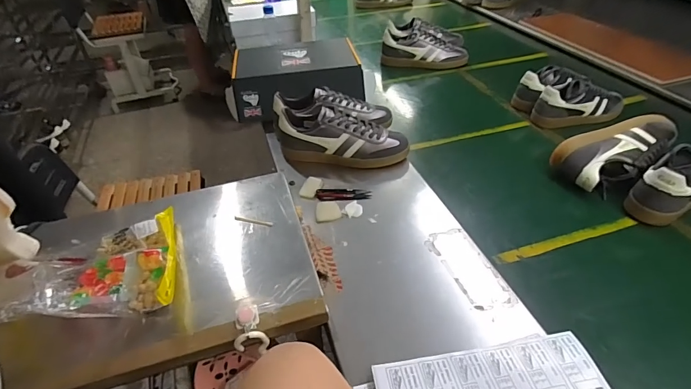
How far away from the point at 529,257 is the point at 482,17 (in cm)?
131.5

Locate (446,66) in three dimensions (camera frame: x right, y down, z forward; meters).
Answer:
(0.321, -0.409, 1.202)

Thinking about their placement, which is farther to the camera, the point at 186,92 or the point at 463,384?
the point at 186,92

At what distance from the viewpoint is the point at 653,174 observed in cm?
64.8

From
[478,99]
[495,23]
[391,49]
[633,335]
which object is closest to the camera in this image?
[633,335]

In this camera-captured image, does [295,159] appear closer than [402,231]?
No

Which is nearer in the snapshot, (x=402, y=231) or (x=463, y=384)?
(x=463, y=384)

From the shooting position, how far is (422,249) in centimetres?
60.5

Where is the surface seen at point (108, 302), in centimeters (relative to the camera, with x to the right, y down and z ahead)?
(-30.2, 13.7, 48.0)

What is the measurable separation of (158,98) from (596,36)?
2.443m

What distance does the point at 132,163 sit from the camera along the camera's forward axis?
199.6 centimetres

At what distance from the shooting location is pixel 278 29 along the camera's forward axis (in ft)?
4.042

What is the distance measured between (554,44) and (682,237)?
0.925m

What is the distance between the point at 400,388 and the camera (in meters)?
0.428

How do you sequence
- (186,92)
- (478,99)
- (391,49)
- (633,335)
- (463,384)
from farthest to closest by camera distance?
(186,92), (391,49), (478,99), (633,335), (463,384)

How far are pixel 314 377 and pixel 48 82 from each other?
108.66 inches

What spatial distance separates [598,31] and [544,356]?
1.376m

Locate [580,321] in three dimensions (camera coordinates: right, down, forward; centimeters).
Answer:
(32.9, 17.8, 52.9)

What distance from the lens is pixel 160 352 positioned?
1.523 ft

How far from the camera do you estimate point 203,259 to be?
0.603 m

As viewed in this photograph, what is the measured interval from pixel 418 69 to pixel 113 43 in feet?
6.872

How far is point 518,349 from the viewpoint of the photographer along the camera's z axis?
1.509ft

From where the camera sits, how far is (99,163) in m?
1.984
